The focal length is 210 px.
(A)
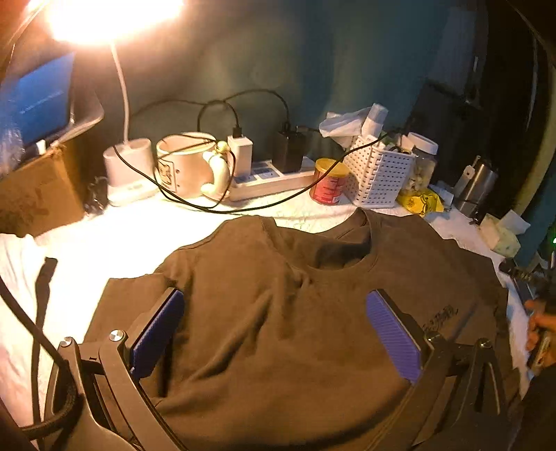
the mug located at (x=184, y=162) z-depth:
269mm
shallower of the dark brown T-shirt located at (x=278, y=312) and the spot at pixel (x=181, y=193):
the dark brown T-shirt located at (x=278, y=312)
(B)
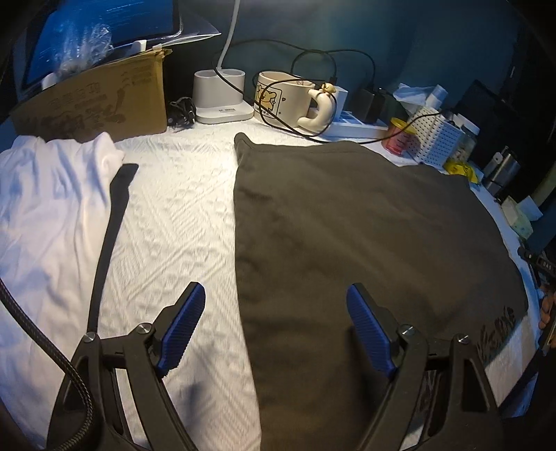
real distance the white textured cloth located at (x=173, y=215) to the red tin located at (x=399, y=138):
391mm
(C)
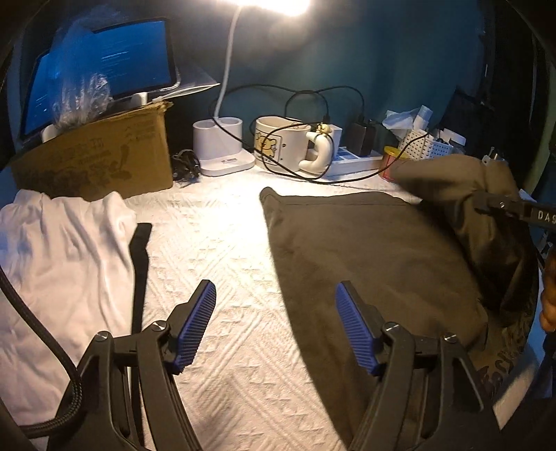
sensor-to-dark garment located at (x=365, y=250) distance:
218mm
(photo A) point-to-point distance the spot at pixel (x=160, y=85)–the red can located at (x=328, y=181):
315mm
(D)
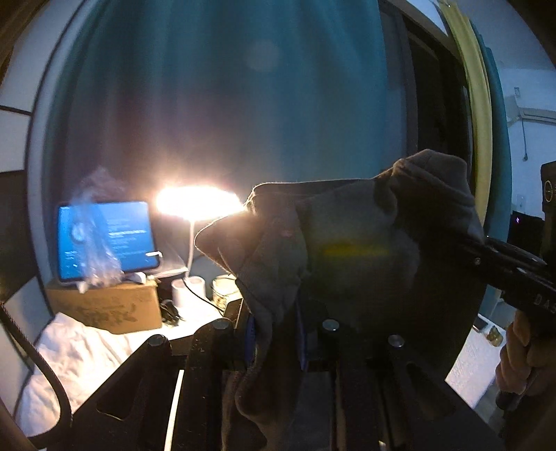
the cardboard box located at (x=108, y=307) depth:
310mm
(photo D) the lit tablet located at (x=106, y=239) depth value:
324mm
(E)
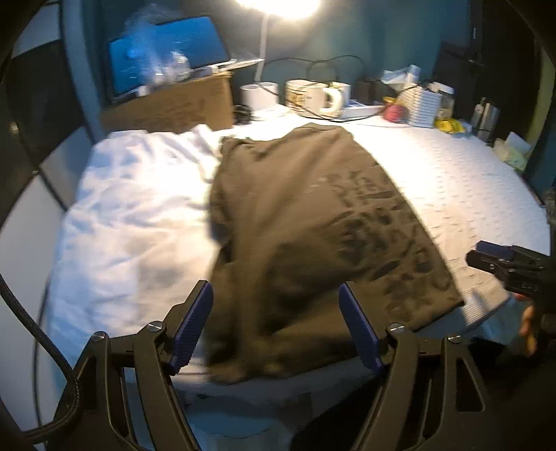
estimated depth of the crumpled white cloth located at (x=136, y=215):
210mm
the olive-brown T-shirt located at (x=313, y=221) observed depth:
206mm
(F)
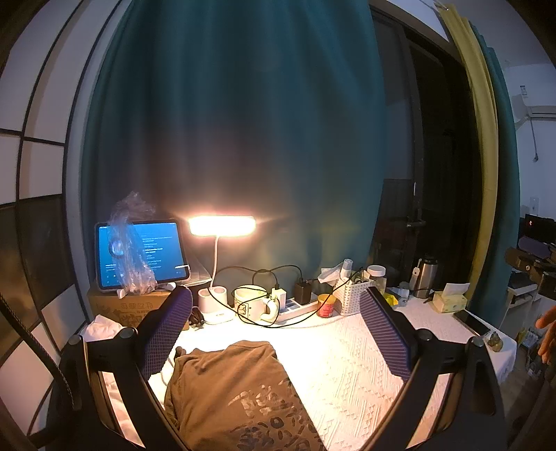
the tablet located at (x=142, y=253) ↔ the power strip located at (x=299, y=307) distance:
474mm
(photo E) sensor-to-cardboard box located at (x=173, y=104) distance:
308mm
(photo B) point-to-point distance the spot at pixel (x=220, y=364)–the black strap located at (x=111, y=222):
157mm
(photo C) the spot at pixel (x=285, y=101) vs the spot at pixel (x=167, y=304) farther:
the spot at pixel (x=285, y=101)
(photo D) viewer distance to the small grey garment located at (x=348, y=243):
114mm
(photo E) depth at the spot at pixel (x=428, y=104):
393mm
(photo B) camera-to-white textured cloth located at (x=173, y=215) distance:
180mm
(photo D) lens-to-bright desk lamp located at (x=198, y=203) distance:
372mm
